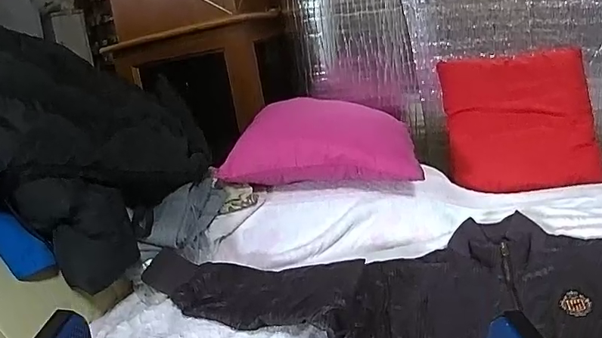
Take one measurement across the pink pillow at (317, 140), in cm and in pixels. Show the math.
Real span ≈ 36.5 cm
Endpoints: (236, 143), (409, 137)
Apparent span = √((409 − 236)² + (143 − 137)²) = 173 px
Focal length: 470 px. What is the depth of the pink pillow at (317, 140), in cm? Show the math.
Distance = focal length × real span / apparent span = 470 × 36.5 / 173 = 99.2 cm
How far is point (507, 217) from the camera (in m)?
0.747
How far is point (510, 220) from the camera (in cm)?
73.8
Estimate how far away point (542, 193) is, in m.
0.881
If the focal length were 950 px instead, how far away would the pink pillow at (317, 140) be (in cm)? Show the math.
Distance = focal length × real span / apparent span = 950 × 36.5 / 173 = 200.4 cm
